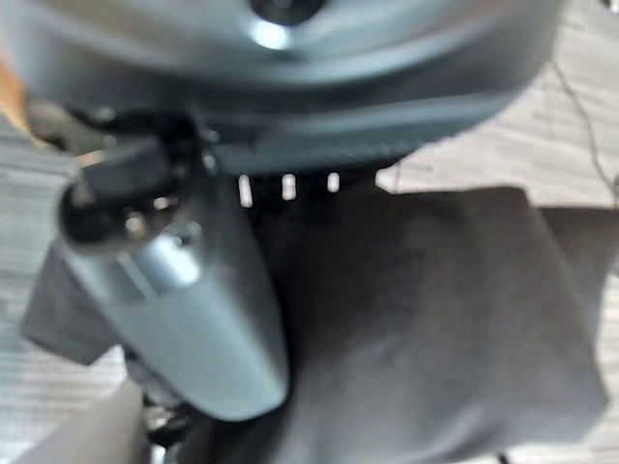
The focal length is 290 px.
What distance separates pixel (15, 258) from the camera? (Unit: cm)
56.1 cm
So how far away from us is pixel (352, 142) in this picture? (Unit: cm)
6.2 cm
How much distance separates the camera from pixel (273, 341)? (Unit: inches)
2.9 in
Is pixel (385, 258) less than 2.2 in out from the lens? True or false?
False
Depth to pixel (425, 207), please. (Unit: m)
0.093 m
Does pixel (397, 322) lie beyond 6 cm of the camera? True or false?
True
